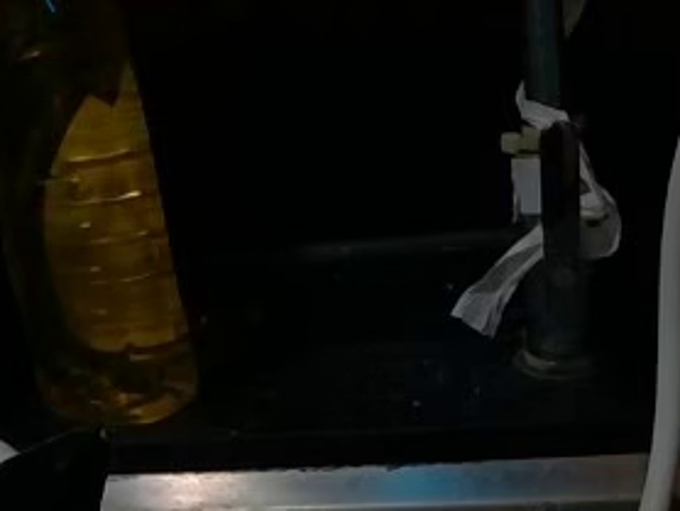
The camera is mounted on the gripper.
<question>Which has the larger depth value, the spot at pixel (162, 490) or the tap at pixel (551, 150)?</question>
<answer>The spot at pixel (162, 490)</answer>
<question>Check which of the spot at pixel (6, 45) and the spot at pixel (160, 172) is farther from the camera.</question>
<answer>The spot at pixel (160, 172)</answer>
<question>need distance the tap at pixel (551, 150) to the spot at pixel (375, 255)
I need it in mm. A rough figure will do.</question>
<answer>141 mm</answer>
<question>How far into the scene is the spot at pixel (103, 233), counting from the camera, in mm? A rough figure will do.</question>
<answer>443 mm</answer>
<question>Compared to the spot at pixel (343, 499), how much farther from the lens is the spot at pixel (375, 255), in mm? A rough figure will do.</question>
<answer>75 mm</answer>
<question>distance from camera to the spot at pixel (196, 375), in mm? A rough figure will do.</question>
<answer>469 mm</answer>
